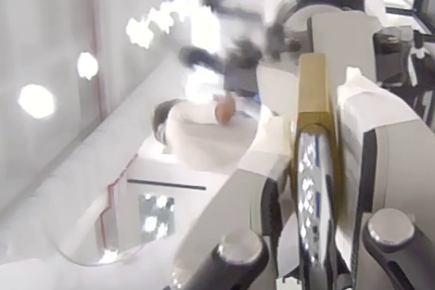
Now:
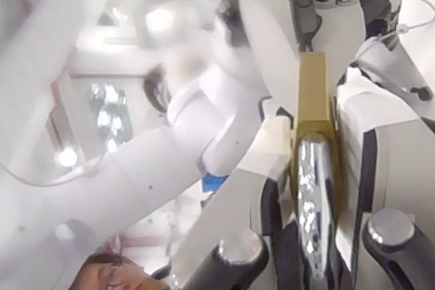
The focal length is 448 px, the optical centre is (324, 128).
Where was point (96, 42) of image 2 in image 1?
[157, 152]
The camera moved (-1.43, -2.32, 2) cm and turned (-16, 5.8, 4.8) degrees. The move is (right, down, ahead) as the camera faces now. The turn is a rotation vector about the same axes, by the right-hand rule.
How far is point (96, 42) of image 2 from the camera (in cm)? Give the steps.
Same point in image 1: (157, 152)
Lens distortion: small
With the camera's turn undone = (157, 152) rotated by (16, -5.8, -4.8) degrees = (96, 40)
Shift in y = 40 - 42 = -2 px, too small to triangulate
Estimated depth ≈ 492.9 cm
